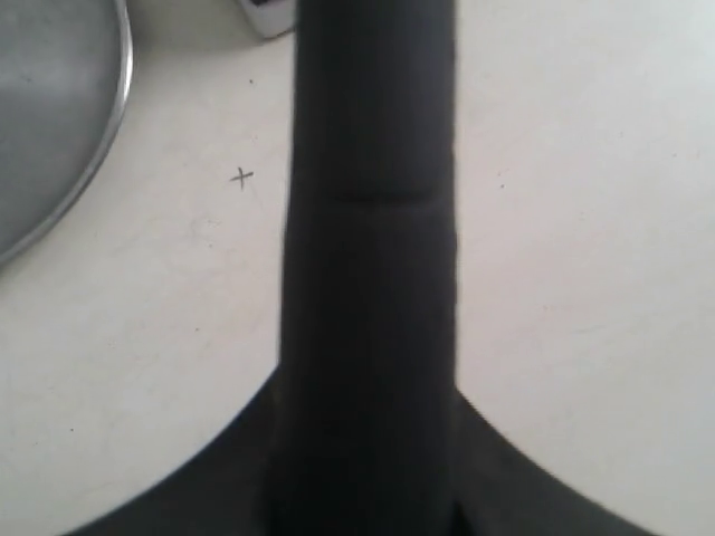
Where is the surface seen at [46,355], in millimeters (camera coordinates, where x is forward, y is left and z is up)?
(223, 124, -45)

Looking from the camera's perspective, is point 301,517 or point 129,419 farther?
point 129,419

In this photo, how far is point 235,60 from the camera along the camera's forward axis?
240 mm

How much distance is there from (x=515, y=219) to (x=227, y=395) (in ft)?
0.457

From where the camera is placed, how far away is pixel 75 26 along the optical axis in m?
0.237

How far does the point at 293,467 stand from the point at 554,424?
0.180 m

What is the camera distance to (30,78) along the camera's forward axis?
235 millimetres

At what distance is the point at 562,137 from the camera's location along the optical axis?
0.237 meters

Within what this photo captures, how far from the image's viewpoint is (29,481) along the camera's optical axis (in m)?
0.217

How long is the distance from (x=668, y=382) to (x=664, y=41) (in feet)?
0.479

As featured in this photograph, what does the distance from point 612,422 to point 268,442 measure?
0.189m

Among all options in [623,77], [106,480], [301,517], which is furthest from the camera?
[623,77]

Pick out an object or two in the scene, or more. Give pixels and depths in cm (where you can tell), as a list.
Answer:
- black handle [374,223]
- plate [44,111]: 23.3 cm

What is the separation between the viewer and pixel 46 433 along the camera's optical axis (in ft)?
0.718

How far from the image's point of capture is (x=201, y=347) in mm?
224

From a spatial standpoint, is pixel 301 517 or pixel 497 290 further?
pixel 497 290

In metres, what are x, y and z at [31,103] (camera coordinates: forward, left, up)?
(0.234, 0.136, 0.059)

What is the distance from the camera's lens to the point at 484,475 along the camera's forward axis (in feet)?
0.237
